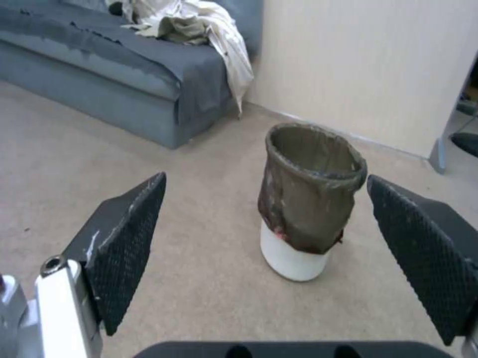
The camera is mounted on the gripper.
how wide would u say the trash can at column 314, row 173 is -> 8.3 in
